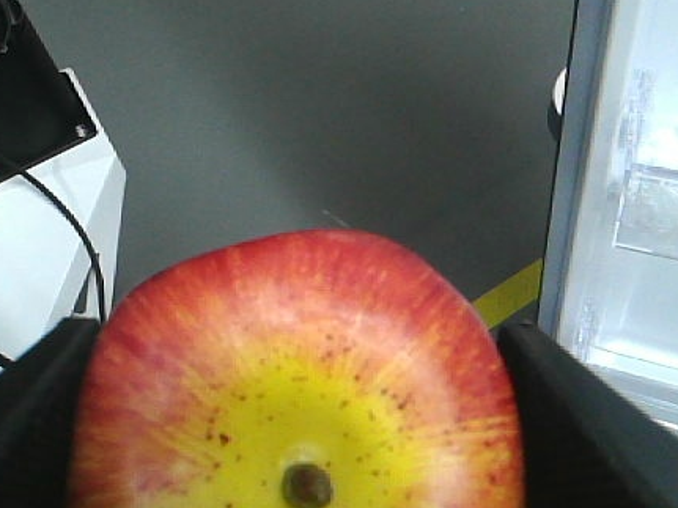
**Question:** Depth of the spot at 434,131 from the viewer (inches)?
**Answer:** 61.4 inches

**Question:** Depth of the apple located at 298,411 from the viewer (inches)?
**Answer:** 3.7 inches

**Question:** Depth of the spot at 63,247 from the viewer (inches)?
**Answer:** 21.4 inches

